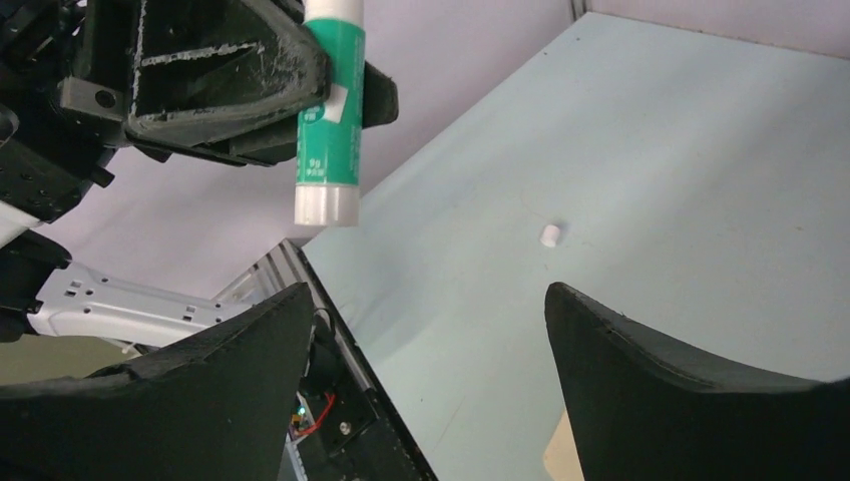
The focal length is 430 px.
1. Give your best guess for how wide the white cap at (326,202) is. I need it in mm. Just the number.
12
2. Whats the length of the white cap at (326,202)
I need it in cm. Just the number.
1.9
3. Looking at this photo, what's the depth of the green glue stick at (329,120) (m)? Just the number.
0.123
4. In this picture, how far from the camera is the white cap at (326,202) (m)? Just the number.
0.124
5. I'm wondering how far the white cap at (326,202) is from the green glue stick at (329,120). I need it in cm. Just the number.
2.3
